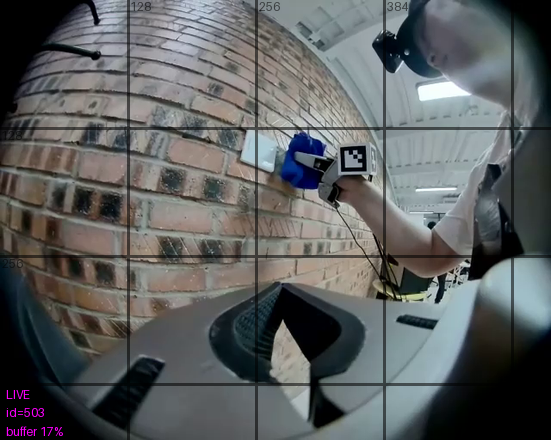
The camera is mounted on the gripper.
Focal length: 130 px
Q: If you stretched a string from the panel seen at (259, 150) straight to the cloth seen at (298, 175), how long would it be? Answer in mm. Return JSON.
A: {"result_mm": 116}
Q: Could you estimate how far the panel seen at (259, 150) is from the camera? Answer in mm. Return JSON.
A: {"result_mm": 294}
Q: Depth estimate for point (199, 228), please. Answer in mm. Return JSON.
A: {"result_mm": 226}
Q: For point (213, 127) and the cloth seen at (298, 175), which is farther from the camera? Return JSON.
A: {"result": "cloth seen at (298, 175)"}
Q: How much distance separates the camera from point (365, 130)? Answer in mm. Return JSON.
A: {"result_mm": 986}
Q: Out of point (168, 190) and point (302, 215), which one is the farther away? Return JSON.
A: {"result": "point (302, 215)"}
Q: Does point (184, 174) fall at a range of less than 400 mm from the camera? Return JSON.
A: {"result": true}
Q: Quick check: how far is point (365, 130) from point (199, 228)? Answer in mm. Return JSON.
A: {"result_mm": 1552}
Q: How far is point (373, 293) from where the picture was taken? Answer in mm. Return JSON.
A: {"result_mm": 1402}
